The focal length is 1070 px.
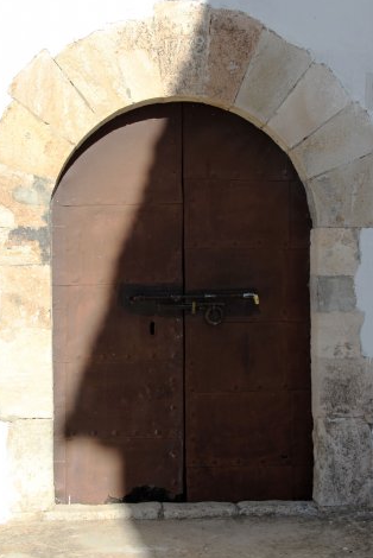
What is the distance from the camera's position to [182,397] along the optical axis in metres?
5.05

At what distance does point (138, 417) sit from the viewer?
5039mm

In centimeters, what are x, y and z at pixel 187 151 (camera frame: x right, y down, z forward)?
(0, -60, 503)

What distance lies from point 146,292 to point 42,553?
4.25 ft

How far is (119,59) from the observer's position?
190 inches

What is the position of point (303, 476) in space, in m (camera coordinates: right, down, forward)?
(0.56, 0.95, 5.10)

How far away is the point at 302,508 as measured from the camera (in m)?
4.96

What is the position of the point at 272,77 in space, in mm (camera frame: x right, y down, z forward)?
(393, -919, 4865)

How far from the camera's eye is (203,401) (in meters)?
5.06

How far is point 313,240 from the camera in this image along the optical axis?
5.00m

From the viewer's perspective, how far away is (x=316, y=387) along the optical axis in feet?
16.3

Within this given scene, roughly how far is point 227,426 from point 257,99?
60.8 inches

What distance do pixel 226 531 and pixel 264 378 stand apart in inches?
30.2

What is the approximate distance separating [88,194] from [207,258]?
633 millimetres

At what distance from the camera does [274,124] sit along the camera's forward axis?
4.90 m

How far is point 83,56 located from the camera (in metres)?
4.80

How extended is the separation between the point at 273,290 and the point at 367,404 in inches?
27.2

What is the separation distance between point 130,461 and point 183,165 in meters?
1.42
